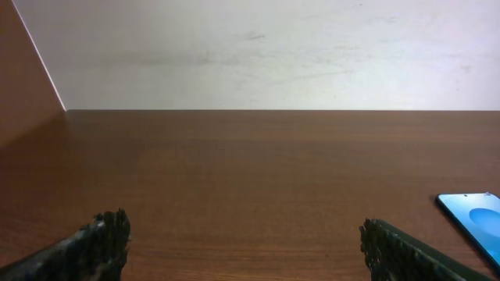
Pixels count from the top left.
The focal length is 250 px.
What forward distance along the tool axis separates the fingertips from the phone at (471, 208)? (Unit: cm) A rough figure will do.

Approximately 18 cm.

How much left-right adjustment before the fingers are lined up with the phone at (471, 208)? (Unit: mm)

281 mm right.

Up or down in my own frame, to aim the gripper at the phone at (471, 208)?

Down.

